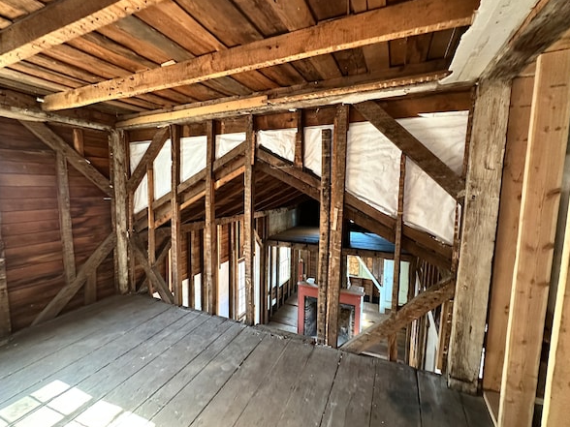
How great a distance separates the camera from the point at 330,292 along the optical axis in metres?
2.19

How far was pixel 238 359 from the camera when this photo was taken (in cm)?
209

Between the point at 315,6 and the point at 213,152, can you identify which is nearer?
the point at 315,6

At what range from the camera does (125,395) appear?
170 cm

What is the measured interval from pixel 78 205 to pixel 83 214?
0.12 m

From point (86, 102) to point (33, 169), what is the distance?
3.80 ft

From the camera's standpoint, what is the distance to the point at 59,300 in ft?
9.19

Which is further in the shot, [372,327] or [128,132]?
[128,132]

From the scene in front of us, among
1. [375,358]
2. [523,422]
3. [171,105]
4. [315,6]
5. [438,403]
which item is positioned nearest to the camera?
[315,6]

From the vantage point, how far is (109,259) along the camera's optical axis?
331 centimetres

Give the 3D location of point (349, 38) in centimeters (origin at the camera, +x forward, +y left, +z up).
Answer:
(121, -32, 87)

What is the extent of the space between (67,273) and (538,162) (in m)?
4.24

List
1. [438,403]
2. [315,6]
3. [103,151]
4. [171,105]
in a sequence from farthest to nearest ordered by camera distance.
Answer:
[103,151], [171,105], [438,403], [315,6]

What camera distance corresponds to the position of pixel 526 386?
4.38 ft

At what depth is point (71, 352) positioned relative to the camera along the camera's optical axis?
216cm

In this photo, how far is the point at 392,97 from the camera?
1862mm

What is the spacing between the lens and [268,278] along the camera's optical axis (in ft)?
23.2

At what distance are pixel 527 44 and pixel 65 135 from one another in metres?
4.02

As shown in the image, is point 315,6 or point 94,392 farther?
point 94,392

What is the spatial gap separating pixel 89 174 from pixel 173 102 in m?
1.49

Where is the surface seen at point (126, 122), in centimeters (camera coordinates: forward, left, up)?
(295, 188, 108)

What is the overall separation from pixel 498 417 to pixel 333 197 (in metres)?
1.69

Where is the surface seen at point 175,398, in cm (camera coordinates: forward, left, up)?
(168, 73, -124)
